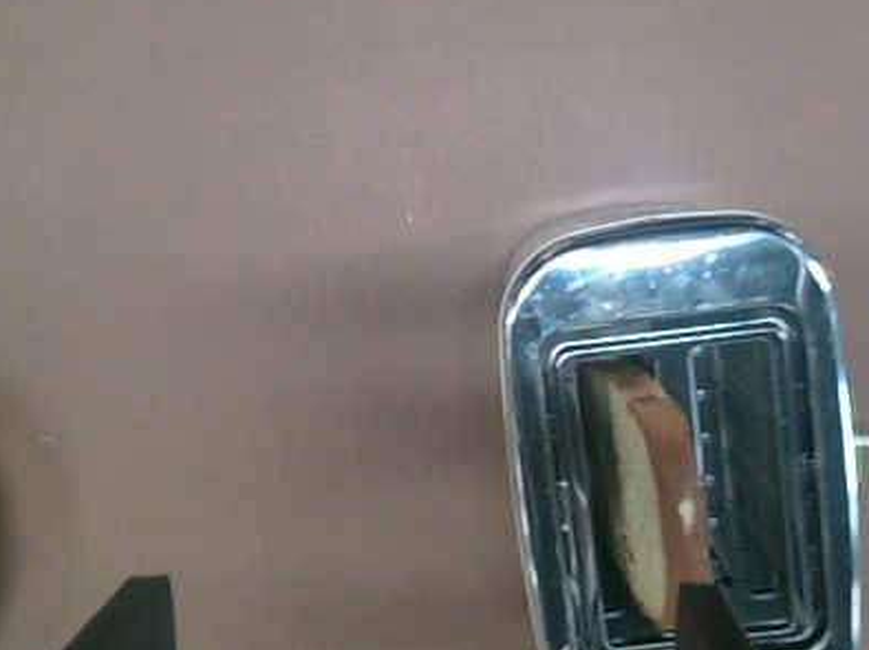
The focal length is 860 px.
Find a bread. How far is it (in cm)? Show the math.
Location: (653, 529)
Edge pixels: (635, 366), (665, 630)
Size in pixels = √((665 - 635)² + (630 - 366)²) = 266 px
Physical size ≈ 11.3 cm
Distance from the camera = focal length · physical size / size in pixels = 860 · 11.3 / 266 = 36.5 cm
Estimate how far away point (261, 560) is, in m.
0.589
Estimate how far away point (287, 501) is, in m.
0.584
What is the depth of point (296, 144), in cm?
56.0
